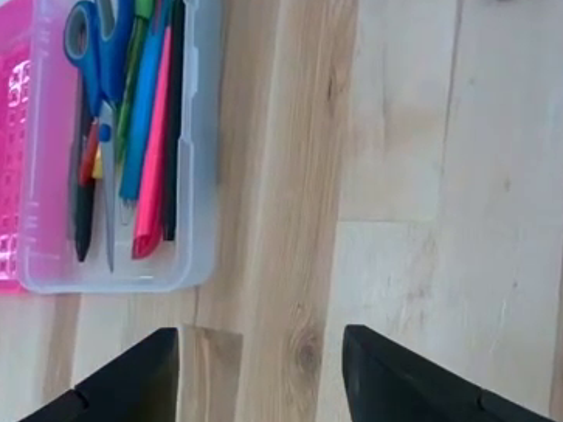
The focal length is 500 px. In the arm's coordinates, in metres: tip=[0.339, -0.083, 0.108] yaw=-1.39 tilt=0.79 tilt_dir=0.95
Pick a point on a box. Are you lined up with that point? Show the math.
Box: at (131, 135)
Going straight down, the gripper lands at: (410, 353)
Offset right in the picture ≈ -0.141 m
Offset up in the picture ≈ 0.124 m
Picture right, in the arm's axes = (cos(yaw), sin(yaw)) = (cos(-1.39), sin(-1.39)) = (0.180, -0.984)
Picture up, in the arm's axes = (-sin(yaw), cos(yaw)) = (0.984, 0.180)
Move = offset right × picture right + offset up × picture up = -0.141 × (0.180, -0.984) + 0.124 × (0.984, 0.180) = (0.097, 0.161) m
Target = tip + move = (0.339, -0.083) + (0.097, 0.161) = (0.436, 0.078) m
Length of the move = √(0.097² + 0.161²) = 0.188 m
Lined up (within 0.02 m)? 0.188 ≥ 0.02, so no
